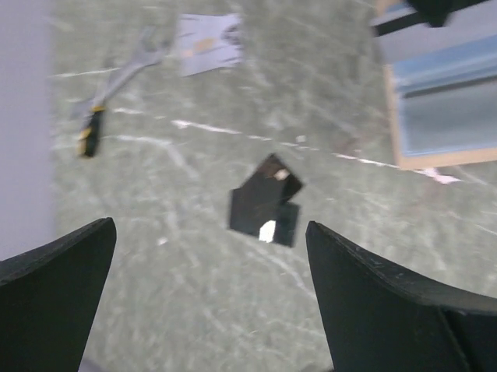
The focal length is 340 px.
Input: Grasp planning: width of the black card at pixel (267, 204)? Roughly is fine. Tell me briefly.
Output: Best guess: 0.08 m.
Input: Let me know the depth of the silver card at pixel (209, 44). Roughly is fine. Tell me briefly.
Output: Roughly 0.40 m from the viewpoint.
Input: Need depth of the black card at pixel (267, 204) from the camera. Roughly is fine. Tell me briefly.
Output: That's 0.40 m.
